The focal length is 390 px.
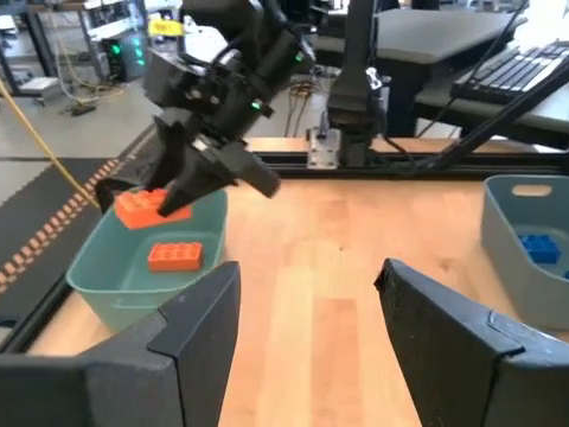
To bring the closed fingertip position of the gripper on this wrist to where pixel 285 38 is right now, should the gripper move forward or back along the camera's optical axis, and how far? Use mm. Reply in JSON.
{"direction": "forward", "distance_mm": 230}

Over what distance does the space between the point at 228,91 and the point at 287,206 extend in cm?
29.6

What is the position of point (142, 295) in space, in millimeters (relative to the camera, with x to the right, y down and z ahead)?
(-135, 78, 361)

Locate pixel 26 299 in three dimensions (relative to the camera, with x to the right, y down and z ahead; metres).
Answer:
(-1.121, 0.373, 1.620)

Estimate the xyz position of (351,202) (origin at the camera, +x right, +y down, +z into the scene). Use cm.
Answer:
(10.6, -1.8, 61.7)

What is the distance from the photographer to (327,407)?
0.339m

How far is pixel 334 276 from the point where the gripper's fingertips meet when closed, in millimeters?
377

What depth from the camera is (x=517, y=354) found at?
5.9 cm

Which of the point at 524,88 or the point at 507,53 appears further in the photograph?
the point at 507,53

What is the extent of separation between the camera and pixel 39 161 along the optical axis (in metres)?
2.825

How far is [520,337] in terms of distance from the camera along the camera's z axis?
0.064 m

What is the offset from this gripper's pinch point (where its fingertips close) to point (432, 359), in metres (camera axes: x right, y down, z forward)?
(0.022, 0.009, -0.032)

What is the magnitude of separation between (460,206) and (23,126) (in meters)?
4.024

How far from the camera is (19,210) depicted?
2245mm

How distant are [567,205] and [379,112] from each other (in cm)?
29.5

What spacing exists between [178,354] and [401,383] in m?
0.350

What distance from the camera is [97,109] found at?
3790mm

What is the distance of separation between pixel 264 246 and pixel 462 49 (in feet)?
2.269

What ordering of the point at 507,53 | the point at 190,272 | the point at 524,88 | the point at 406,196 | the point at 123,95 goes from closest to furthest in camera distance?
1. the point at 190,272
2. the point at 406,196
3. the point at 524,88
4. the point at 507,53
5. the point at 123,95

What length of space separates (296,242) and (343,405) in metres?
0.238

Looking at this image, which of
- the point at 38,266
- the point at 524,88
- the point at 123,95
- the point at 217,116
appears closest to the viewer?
the point at 217,116

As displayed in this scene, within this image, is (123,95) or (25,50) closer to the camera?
(123,95)

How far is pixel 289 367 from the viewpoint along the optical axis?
375 millimetres

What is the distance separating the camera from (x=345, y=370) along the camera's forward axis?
370 millimetres

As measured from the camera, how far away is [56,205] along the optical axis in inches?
89.79

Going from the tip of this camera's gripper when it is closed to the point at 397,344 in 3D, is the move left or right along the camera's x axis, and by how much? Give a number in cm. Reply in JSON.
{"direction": "right", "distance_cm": 2.0}

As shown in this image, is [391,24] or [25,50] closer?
[391,24]
